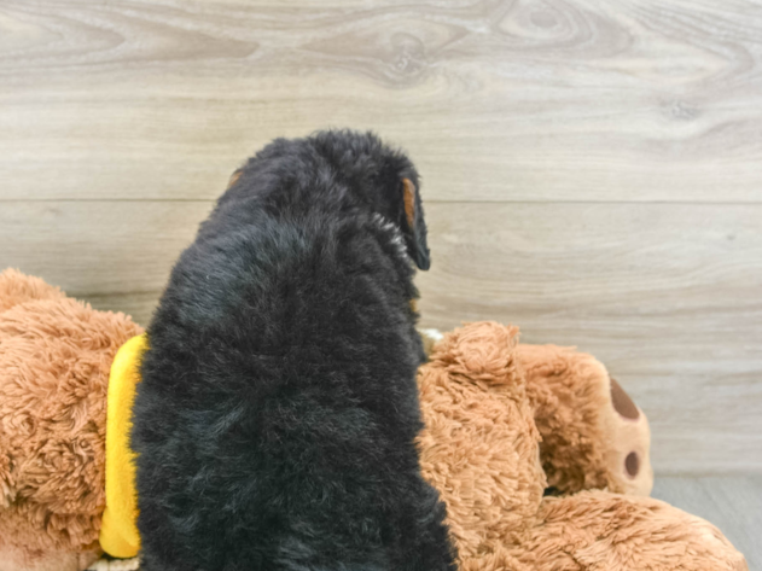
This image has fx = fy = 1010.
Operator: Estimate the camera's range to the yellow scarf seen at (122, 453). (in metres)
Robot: 0.587
